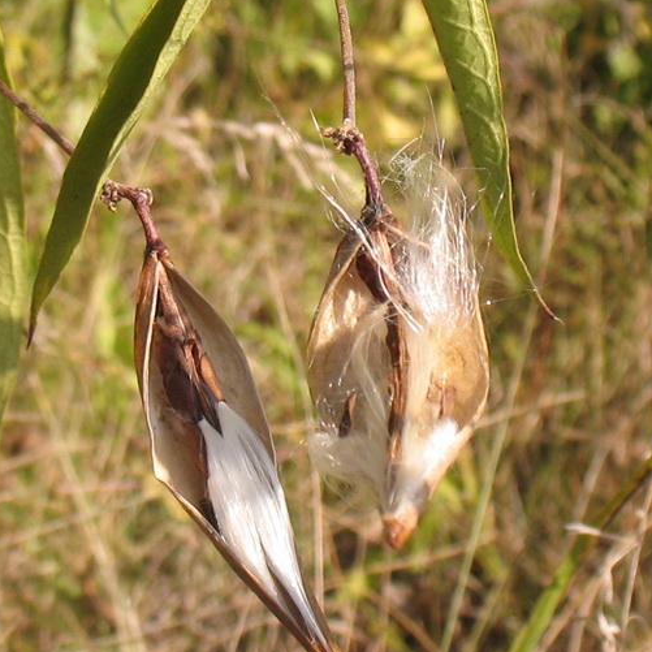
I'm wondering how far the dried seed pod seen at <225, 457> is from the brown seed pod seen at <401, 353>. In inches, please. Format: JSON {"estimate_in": 0.9}
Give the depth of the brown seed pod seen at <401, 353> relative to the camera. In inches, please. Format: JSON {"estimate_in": 8.4}
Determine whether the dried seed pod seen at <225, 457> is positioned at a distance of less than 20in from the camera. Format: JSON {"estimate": true}
